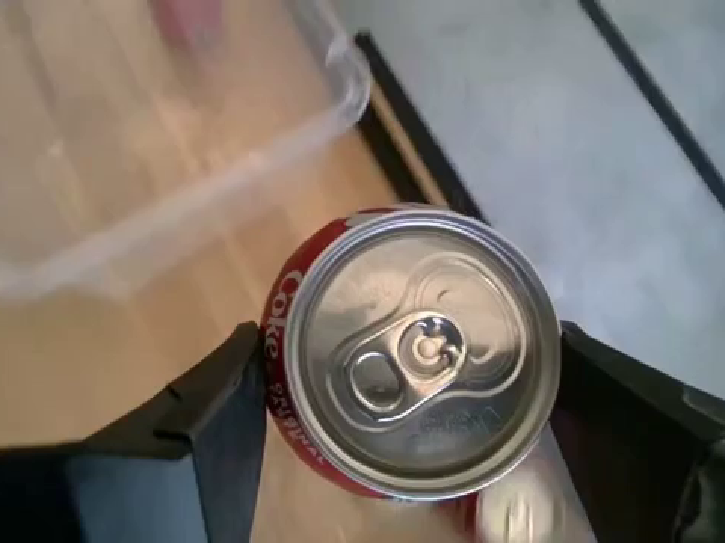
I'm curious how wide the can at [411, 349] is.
5.8 cm
